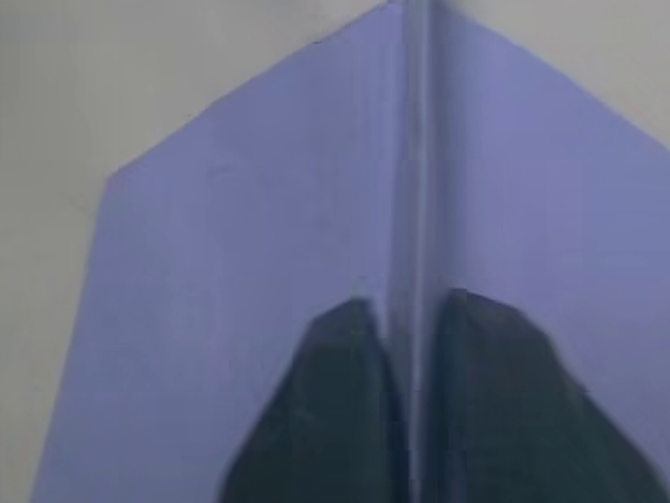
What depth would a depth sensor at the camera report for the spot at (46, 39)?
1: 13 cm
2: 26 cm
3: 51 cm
1

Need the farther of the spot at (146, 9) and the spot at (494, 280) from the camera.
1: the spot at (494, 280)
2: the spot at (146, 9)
2

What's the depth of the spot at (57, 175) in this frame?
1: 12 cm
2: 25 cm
1

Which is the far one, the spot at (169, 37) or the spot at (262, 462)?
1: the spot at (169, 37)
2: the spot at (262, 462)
1

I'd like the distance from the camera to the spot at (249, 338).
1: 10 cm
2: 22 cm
1

